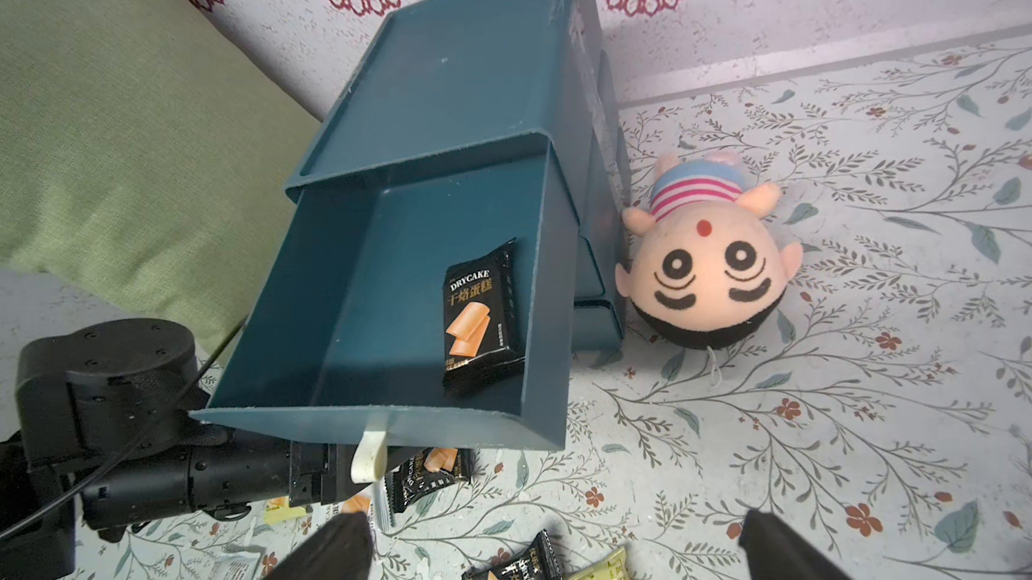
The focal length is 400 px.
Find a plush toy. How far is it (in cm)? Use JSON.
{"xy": [704, 284], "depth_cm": 29.0}
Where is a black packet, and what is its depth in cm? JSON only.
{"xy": [530, 574], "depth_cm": 29.7}
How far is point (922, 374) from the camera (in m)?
0.292
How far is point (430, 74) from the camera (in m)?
0.282
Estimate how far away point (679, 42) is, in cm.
52.4
